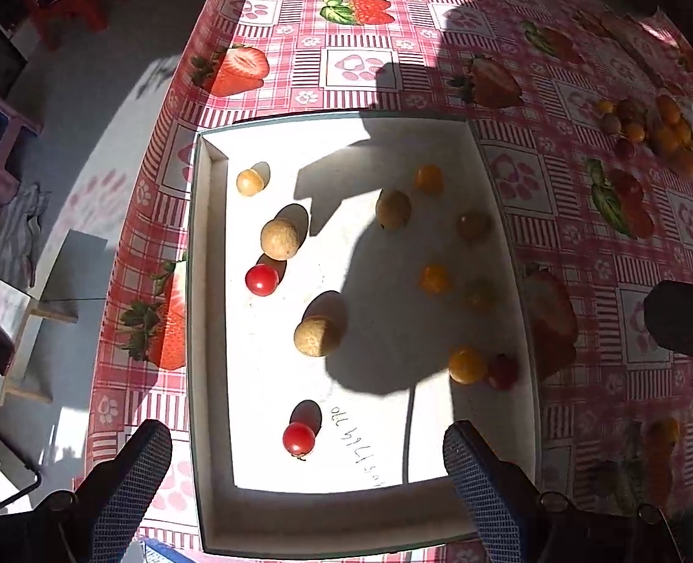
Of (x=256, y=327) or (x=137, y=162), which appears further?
(x=137, y=162)

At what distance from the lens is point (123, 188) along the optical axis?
913mm

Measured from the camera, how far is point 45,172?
948 mm

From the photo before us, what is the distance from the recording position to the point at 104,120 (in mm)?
1003

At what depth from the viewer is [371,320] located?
242 millimetres

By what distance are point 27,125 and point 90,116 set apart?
295 mm

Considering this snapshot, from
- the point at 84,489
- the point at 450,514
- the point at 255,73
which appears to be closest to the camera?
the point at 84,489

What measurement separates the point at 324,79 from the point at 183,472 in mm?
346

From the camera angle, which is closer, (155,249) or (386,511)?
(386,511)

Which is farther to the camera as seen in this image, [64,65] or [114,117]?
[64,65]

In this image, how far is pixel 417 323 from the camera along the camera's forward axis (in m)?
0.242

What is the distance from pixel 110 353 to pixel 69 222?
0.987 metres

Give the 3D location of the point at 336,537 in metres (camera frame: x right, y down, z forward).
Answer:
(-0.003, 0.157, 0.193)

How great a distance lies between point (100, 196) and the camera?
2.978 ft

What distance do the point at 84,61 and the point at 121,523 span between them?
6.022 feet

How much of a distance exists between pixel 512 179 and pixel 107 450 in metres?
0.359

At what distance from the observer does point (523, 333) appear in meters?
0.219

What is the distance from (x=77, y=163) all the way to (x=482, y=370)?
4.201ft

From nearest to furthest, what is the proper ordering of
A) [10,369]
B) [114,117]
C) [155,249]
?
1. [155,249]
2. [10,369]
3. [114,117]

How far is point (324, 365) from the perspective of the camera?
23.3 cm

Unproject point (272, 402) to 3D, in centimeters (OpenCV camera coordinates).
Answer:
(-4.6, 7.6, 22.5)

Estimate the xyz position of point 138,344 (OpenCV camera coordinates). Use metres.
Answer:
(-0.137, 0.040, 0.220)

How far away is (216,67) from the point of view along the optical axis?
309mm
